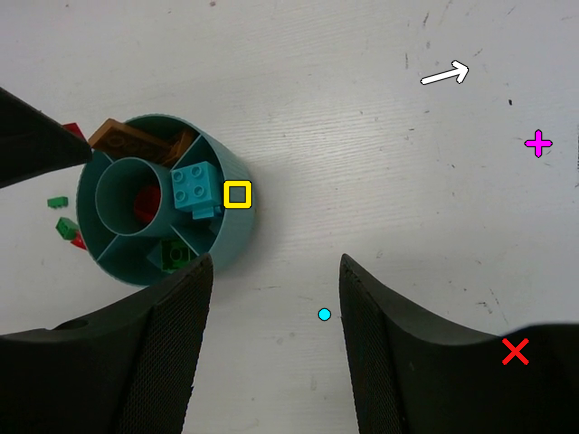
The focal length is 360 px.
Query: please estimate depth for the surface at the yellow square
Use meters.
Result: about 0.304 m
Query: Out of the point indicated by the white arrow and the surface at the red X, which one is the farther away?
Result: the point indicated by the white arrow
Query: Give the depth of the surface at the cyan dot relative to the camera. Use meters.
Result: about 0.354 m
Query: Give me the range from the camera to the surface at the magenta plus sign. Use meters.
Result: about 0.315 m
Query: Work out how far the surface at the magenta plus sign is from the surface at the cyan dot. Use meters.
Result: about 0.252 m
